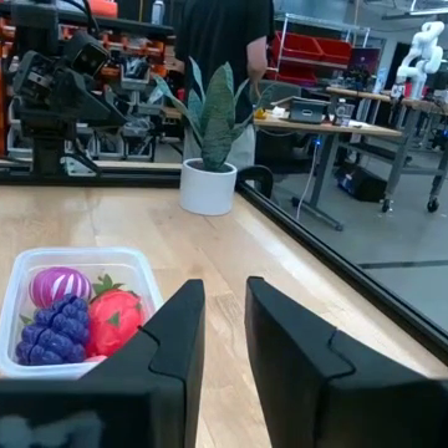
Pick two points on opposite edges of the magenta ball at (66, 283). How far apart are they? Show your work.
Physical span: about 5.0 cm
Opposite edges: (30, 291), (87, 279)
Apparent span = sqrt((87 - 30)^2 + (291 - 279)^2) = 58 px
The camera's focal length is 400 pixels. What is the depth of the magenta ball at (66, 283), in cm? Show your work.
Distance from the camera = focal length * physical span / apparent span = 400 * 5.0 / 58 = 34.5 cm
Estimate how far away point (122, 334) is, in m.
0.315
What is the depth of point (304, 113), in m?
2.775
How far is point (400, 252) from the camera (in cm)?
292.0
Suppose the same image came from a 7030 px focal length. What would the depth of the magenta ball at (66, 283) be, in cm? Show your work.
Distance from the camera = focal length * physical span / apparent span = 7030 * 5.0 / 58 = 606.0 cm
